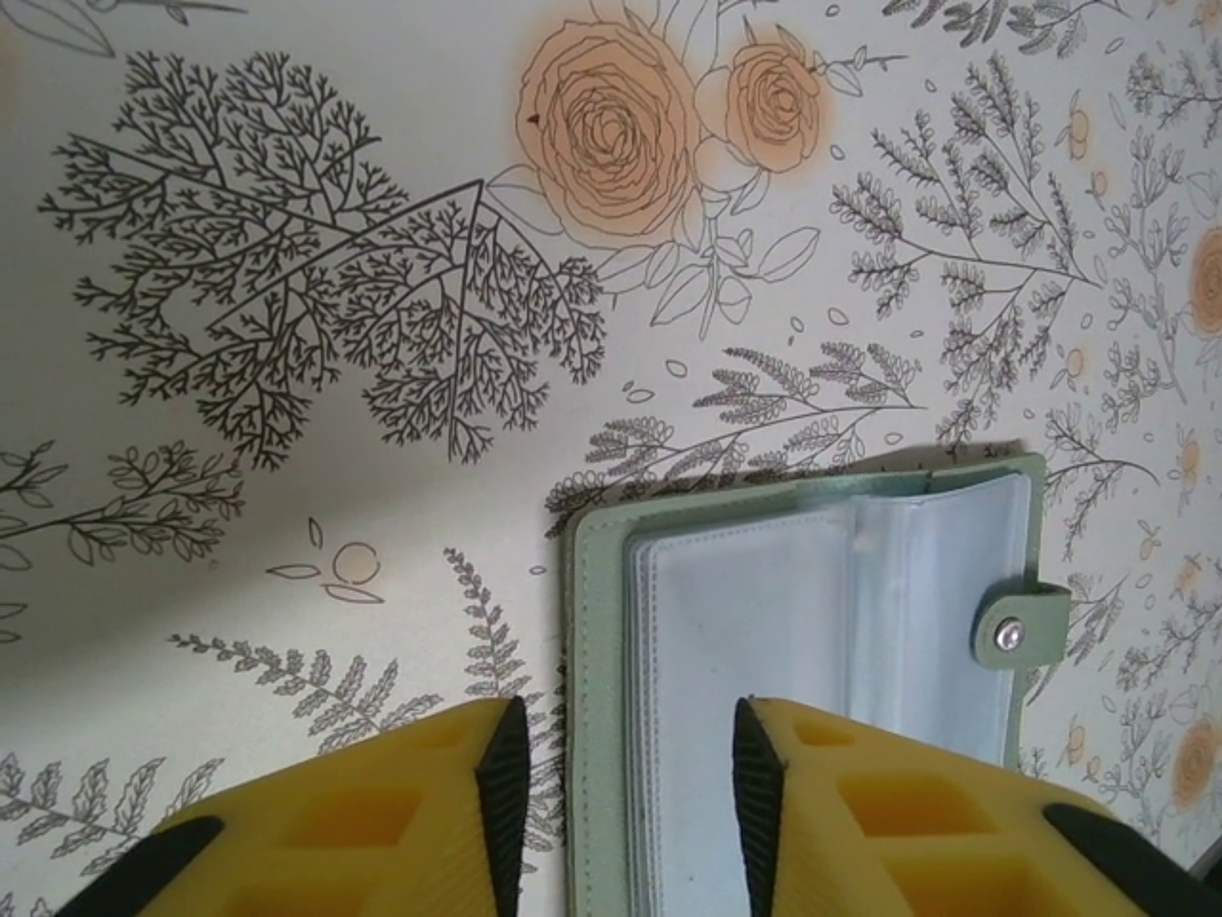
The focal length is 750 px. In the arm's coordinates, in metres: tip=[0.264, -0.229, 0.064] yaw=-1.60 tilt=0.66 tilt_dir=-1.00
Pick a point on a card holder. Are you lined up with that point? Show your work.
Card holder: at (823, 612)
Spot straight below the gripper: (481, 625)
Error right in the picture ≈ 0.076 m
Error up in the picture ≈ -0.008 m
Picture right, in the arm's axes = (cos(yaw), sin(yaw)) = (cos(-1.60), sin(-1.60)) = (-0.029, -1.000)
Picture up, in the arm's axes = (-sin(yaw), cos(yaw)) = (1.000, -0.029)
Move = error right · picture right + error up · picture up = 0.076 · (-0.029, -1.000) + (-0.008) · (1.000, -0.029) = (-0.010, -0.076) m
New position = tip + move = (0.264, -0.229) + (-0.010, -0.076) = (0.254, -0.305) m
Distance to move = √((-0.010)² + (-0.076)²) = 0.077 m
Lined up (within 0.02 m)? 0.077 ≥ 0.02, so no
